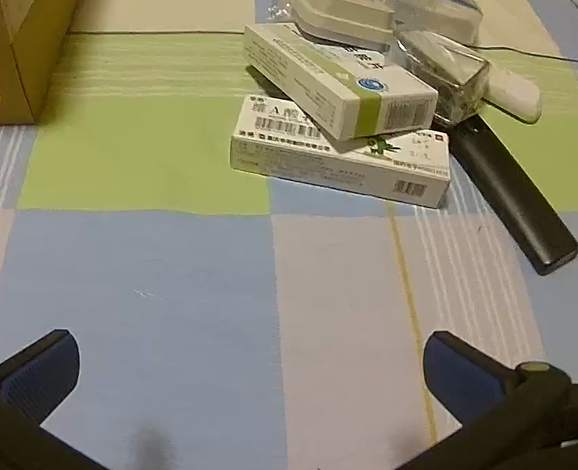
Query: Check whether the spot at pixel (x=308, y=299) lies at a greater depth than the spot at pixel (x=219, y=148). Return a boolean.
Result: false
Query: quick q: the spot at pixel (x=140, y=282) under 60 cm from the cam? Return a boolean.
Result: true
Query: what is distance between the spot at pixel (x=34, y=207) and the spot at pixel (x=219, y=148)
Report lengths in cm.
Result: about 12 cm
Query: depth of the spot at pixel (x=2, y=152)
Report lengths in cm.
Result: about 29 cm
